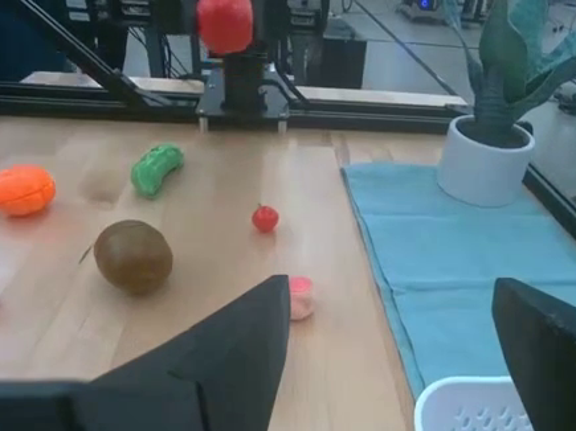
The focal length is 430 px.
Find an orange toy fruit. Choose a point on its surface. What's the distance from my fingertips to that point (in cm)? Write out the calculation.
Where the fingertips would meet: at (392, 308), depth ~ 10.9 cm
Orange toy fruit: at (21, 185), depth ~ 38.0 cm
Ahead = object depth - fingertip depth = 38.0 - 10.9 = 27.1 cm
Right of the fingertips ~ -30.4 cm
Down from the fingertips ~ -6.2 cm
Straight-line distance = sqrt(ahead**2 + right**2 + down**2) = sqrt(27.1**2 + (-30.4)**2 + (-6.2)**2) = 41.2 cm
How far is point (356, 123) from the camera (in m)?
0.639
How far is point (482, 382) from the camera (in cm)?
20.0
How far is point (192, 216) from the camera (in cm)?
42.7
